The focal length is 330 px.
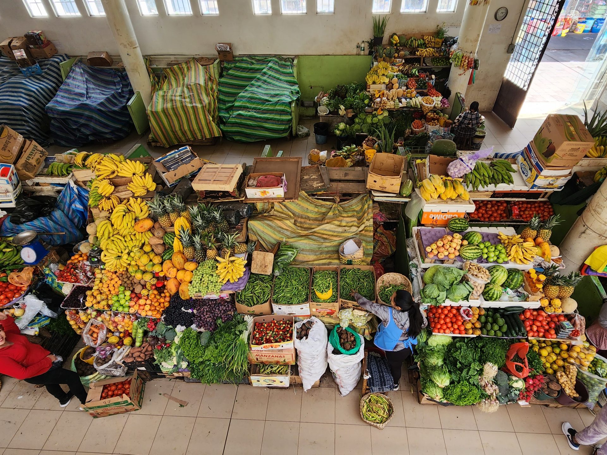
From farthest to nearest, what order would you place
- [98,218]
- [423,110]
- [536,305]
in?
[423,110], [98,218], [536,305]

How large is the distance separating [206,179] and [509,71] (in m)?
9.08

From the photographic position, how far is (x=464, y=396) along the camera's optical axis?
3.66 meters

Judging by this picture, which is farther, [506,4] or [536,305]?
[506,4]

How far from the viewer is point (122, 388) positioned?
13.3 feet

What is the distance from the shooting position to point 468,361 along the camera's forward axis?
3.67 m

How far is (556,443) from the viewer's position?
362 centimetres

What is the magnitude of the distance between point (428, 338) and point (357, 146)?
4.18 metres

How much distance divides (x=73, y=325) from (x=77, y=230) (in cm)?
132

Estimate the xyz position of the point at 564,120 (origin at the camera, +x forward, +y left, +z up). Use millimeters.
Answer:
(3726, -3022, 1237)

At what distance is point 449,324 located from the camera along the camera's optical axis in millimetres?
3657

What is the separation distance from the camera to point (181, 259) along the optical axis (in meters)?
3.89

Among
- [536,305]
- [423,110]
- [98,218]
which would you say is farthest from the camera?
[423,110]

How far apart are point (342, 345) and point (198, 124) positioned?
6.31 m

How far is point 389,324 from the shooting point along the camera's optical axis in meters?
3.46

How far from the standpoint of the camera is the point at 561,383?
145 inches

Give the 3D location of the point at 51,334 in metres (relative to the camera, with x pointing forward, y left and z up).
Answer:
(4.62, 3.44, -1.46)

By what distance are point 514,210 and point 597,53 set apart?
12.6 metres

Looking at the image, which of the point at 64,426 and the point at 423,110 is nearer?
the point at 64,426

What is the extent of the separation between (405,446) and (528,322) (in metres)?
1.96

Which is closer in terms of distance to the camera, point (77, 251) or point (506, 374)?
point (506, 374)

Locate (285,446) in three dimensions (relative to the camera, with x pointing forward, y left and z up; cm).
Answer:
(375, 20, -248)

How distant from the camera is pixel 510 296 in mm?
3559
